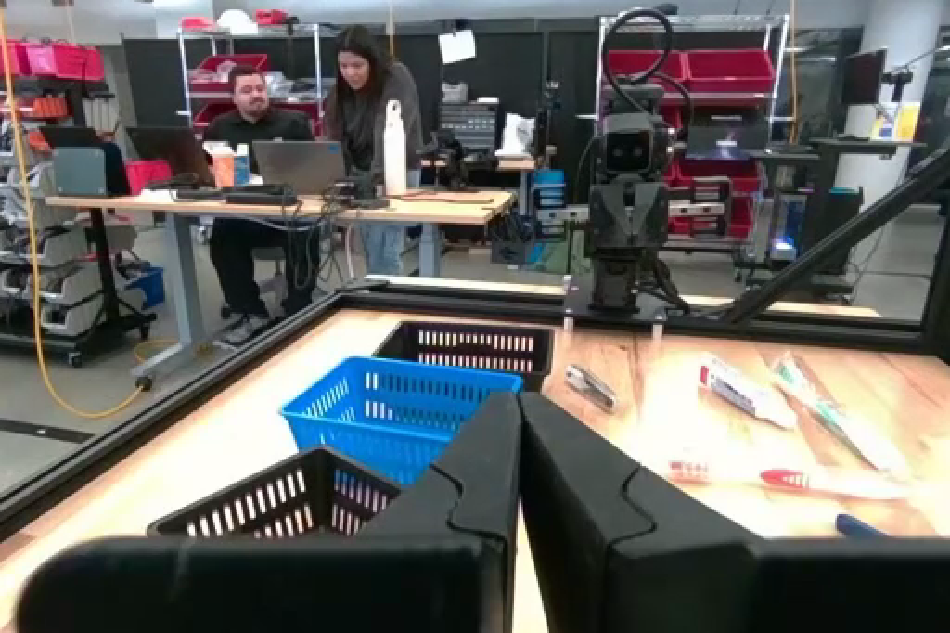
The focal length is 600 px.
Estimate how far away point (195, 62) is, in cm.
479.9
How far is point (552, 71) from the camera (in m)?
4.05
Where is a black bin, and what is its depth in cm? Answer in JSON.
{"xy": [507, 349], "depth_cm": 59.2}
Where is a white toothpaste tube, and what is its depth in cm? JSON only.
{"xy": [722, 377], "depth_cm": 56.2}
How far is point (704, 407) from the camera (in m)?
0.55
